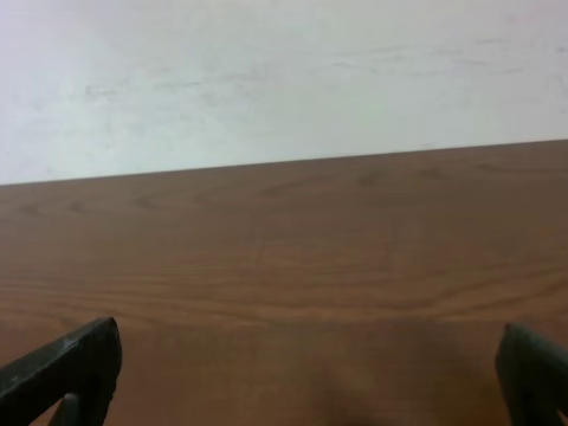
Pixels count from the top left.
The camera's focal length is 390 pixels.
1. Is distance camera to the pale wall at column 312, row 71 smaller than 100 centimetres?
Yes.
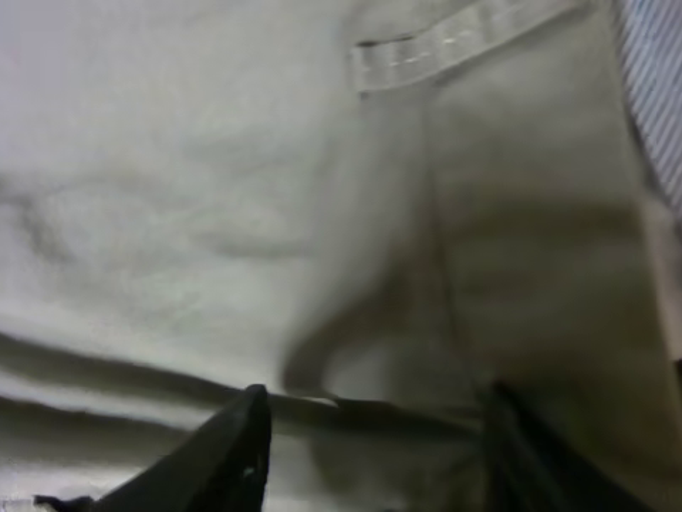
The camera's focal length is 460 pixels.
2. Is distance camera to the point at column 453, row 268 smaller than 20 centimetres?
Yes.
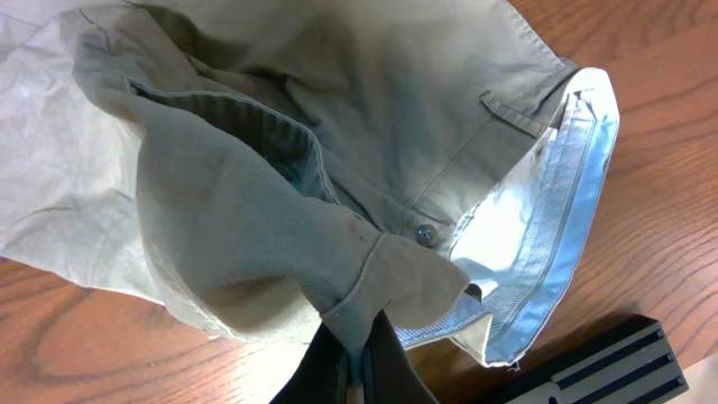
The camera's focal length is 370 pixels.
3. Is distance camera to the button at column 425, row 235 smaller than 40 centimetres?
Yes.
